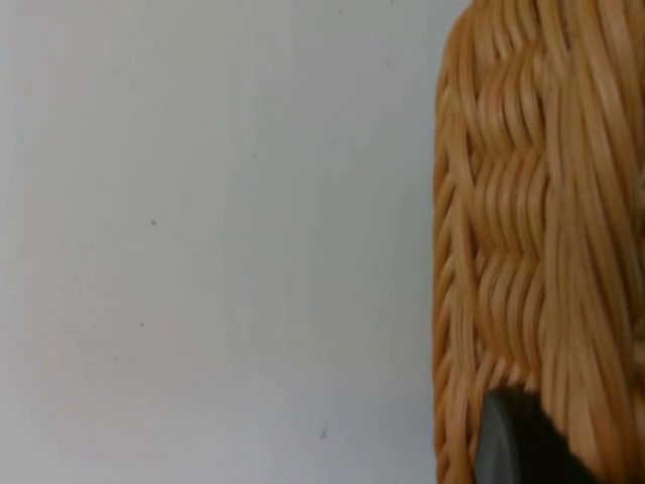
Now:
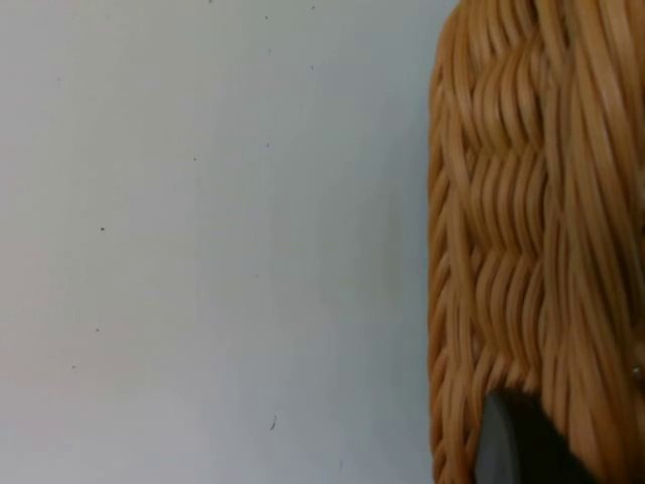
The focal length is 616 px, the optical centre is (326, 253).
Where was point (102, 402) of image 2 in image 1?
[142, 402]
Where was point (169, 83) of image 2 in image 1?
[226, 73]
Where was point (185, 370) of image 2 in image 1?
[231, 374]
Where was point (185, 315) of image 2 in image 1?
[233, 316]
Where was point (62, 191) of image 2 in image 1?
[111, 182]
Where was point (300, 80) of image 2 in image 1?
[368, 71]
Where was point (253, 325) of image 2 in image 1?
[305, 330]
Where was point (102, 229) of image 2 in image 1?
[152, 223]
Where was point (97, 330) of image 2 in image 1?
[140, 326]
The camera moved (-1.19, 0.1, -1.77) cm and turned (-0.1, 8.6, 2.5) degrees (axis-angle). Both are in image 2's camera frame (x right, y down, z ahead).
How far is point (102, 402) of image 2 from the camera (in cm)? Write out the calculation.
Match in image 1: (142, 402)
Lens distortion: small
Without the rotation = (142, 402) rotated by (0.1, -8.6, -2.5) degrees = (43, 420)
Disparity in x = 43 - 102 = -59 px
Pixels from centre = 43 - 326 = -283 px
Depth = (focal length * move right - pixels from centre * move ahead) / disparity = (616 * (-1.19) - (-283) * (-1.77)) / (-59) = (-733.04 - 500.91) / (-59) = -1233.95 / (-59) = 20.9 cm
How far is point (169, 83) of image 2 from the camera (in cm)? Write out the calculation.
Match in image 1: (226, 73)
Lens distortion: small
Without the rotation = (226, 73) rotated by (0.1, -8.6, -2.5) degrees = (120, 72)
Disparity in x = 120 - 169 = -49 px
Pixels from centre = 120 - 326 = -206 px
Depth = (focal length * move right - pixels from centre * move ahead) / disparity = (616 * (-1.19) - (-206) * (-1.77)) / (-49) = (-733.04 - 364.62) / (-49) = -1097.66 / (-49) = 22.4 cm
